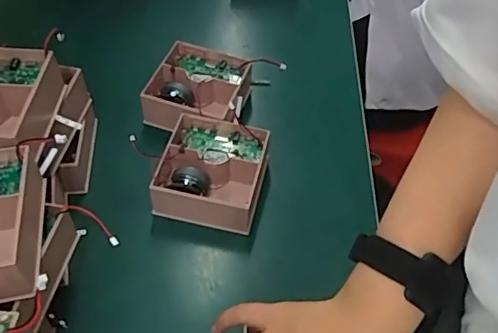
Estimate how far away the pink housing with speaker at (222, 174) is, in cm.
55.2
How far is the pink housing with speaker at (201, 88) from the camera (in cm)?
62.5
